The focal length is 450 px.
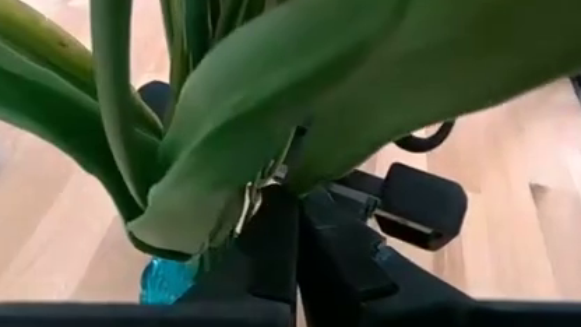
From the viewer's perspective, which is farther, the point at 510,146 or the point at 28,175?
the point at 510,146

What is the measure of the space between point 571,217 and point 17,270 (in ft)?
1.456

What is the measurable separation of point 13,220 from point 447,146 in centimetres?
38.0

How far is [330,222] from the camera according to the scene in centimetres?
8.6

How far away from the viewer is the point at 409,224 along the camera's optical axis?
215mm

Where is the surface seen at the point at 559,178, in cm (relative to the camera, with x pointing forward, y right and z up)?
(45.1, 25.2, -1.3)

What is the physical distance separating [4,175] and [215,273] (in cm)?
33.3

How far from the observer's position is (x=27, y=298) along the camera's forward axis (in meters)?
0.274

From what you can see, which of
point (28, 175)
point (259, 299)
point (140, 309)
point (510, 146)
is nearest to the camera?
point (140, 309)

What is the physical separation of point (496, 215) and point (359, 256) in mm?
368

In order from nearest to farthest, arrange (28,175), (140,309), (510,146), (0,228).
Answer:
(140,309), (0,228), (28,175), (510,146)

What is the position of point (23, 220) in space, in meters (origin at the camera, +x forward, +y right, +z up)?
(0.307, -0.190, -0.040)

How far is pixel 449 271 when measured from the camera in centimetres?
35.3

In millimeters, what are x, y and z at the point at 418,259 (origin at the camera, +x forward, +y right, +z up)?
(355, 95, -71)

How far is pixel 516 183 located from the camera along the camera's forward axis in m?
0.435

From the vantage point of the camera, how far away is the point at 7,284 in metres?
0.276

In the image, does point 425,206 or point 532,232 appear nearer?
point 425,206

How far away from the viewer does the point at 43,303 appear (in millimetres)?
36

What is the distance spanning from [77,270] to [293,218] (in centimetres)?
25.6

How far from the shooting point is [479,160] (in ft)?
1.464

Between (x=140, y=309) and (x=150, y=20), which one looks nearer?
(x=140, y=309)

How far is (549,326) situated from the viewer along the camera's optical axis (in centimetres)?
3.8

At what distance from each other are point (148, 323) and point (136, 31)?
0.501 m
